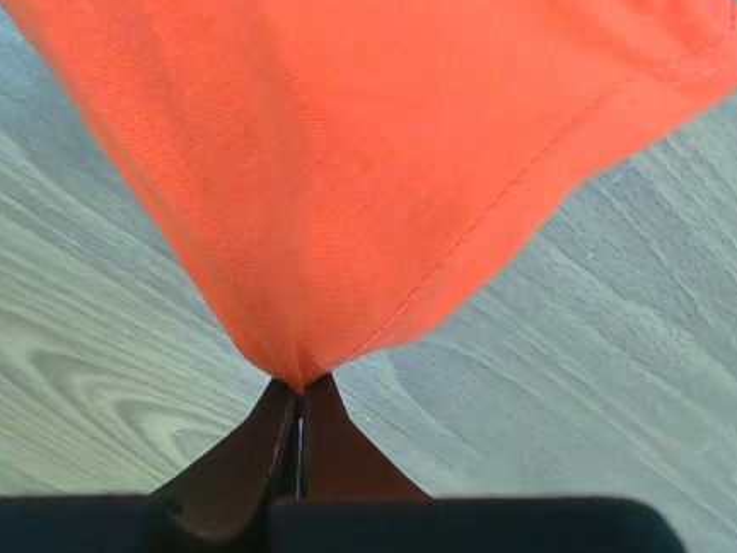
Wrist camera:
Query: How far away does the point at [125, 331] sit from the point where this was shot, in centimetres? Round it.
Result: That's 19 centimetres.
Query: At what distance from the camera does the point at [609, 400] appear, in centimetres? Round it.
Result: Approximately 24 centimetres.
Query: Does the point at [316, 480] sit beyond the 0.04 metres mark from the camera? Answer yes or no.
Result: Yes
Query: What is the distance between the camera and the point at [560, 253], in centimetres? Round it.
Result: The depth is 20 centimetres.
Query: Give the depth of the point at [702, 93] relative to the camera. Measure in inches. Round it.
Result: Close to 7 inches.
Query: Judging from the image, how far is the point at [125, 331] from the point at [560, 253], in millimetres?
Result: It's about 130 millimetres.
